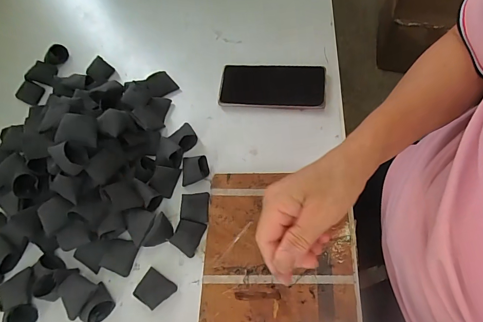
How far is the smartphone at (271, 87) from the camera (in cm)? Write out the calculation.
Edges: (220, 86), (325, 86)
True size across the view ≈ 16.2 cm
Size in pixels = 325 - 220 = 105 px
Focal length ≈ 330 px
Distance = focal length × true size / size in pixels = 330 × 16.2 / 105 = 50.9 cm
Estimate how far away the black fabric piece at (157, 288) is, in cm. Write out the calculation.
Edges: (165, 276), (144, 304)
True size across the view ≈ 4.2 cm
Size in pixels = √((165 - 144)² + (304 - 276)²) = 35 px
Distance = focal length × true size / size in pixels = 330 × 4.2 / 35 = 39.6 cm
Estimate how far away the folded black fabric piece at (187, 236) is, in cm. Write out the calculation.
Edges: (202, 223), (186, 256)
True size across the view ≈ 4.6 cm
Size in pixels = √((202 - 186)² + (256 - 223)²) = 37 px
Distance = focal length × true size / size in pixels = 330 × 4.6 / 37 = 41.0 cm
